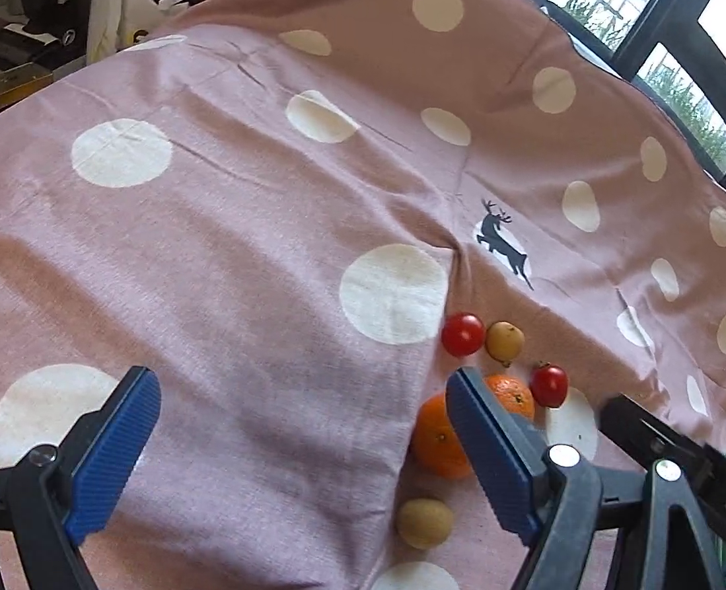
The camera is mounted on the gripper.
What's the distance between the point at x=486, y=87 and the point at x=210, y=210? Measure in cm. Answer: My estimate is 40.4 cm.
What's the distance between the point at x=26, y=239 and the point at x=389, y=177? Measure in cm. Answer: My estimate is 25.1 cm.
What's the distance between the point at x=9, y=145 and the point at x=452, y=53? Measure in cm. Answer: My estimate is 48.3 cm.
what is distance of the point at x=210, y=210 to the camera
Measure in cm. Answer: The point at x=210, y=210 sits about 21.9 cm away.
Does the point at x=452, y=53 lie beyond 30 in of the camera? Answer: No.
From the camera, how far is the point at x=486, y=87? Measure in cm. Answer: Estimated at 45.3 cm.
